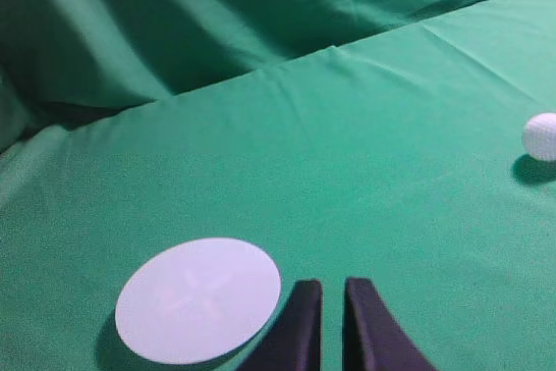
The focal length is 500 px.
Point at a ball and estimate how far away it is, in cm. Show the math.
Location: (548, 134)
Edges: (548, 113), (548, 161)
Span in pixels = 161 - 113 = 48 px
Physical span ≈ 3.8 cm
Depth = focal length × physical span / span in pixels = 500 × 3.8 / 48 = 39.6 cm
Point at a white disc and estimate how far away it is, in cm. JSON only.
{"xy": [202, 297], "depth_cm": 36.6}
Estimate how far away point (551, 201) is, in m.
0.39
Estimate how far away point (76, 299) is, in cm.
39.7
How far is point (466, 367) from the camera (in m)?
0.29
